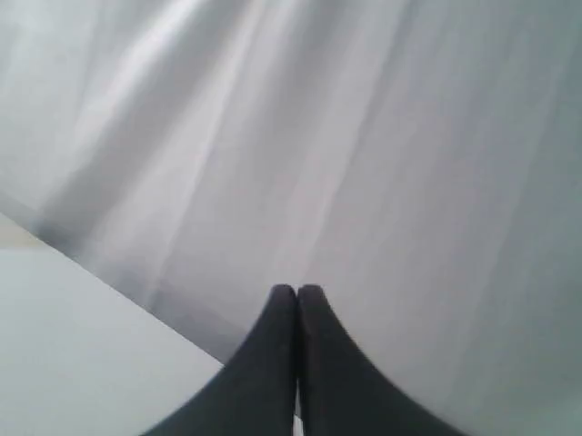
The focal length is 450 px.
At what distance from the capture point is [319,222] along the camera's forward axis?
2.648 feet

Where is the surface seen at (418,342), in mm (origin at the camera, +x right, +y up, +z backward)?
(216, -242, -750)

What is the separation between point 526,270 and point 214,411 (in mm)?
765

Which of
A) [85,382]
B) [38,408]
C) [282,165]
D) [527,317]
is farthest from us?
[282,165]

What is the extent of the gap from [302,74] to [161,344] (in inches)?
21.04

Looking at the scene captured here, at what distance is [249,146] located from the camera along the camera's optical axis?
2.783ft

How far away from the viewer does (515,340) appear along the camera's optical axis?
28.14 inches

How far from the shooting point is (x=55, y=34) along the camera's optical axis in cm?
97.5

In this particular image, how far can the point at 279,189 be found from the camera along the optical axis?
2.720ft

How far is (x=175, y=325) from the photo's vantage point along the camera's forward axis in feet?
2.836

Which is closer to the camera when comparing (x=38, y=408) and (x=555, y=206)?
(x=38, y=408)

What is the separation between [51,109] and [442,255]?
2.771ft

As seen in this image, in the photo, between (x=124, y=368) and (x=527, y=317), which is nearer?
(x=124, y=368)

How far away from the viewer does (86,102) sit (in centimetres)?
94.6

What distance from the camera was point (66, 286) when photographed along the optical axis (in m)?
0.767

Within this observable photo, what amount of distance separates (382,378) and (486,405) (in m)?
0.770

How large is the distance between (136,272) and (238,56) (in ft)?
1.532

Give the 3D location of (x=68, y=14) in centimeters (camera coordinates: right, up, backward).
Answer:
(-47.3, 39.4, -96.9)

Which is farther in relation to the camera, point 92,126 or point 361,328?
point 92,126

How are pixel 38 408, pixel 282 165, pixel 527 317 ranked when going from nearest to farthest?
pixel 38 408, pixel 527 317, pixel 282 165

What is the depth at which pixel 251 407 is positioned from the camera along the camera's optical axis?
0.066 m

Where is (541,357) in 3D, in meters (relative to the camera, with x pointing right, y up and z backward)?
(0.392, -0.248, -0.704)

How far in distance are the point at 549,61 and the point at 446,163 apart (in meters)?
0.228
